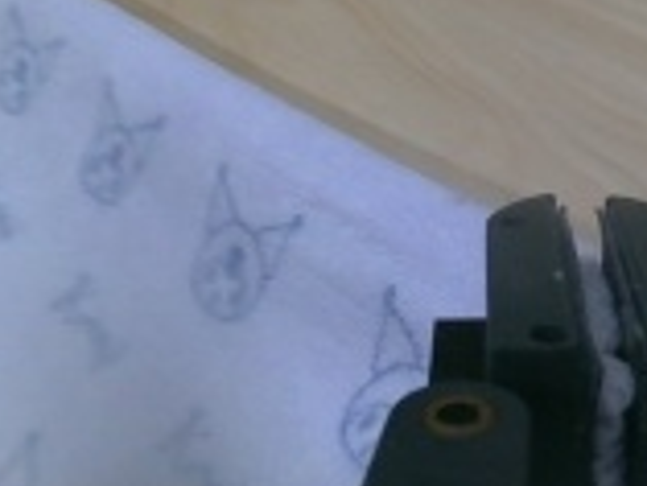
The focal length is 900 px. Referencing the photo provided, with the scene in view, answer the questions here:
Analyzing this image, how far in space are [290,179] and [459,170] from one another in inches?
1.30

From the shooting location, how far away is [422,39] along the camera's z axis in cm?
20.6

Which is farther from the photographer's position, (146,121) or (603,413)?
(146,121)

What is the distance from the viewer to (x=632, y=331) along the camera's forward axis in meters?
0.080

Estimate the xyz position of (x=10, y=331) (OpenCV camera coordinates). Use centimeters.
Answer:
(-6.3, 1.8, 20.2)

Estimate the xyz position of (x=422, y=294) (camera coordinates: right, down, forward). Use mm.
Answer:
(17, 9, 149)

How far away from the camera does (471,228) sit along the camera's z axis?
6.04 inches

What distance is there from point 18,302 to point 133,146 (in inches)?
1.60

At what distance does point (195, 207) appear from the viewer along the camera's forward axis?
19.0cm

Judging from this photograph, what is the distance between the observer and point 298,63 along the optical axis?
219mm

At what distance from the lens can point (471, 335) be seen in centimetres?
8.6

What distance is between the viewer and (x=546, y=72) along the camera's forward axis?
0.602ft

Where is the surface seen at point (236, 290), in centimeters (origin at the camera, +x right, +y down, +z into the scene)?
(-1.5, 0.9, 17.6)

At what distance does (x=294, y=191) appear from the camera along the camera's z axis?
6.97 inches

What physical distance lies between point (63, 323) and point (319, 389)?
68 mm

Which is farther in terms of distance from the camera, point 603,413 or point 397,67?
point 397,67

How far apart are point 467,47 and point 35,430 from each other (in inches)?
4.63

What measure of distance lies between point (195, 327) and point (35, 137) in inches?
3.12

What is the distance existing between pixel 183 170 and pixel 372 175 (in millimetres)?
45

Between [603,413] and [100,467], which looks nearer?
[603,413]

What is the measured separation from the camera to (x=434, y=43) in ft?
0.668
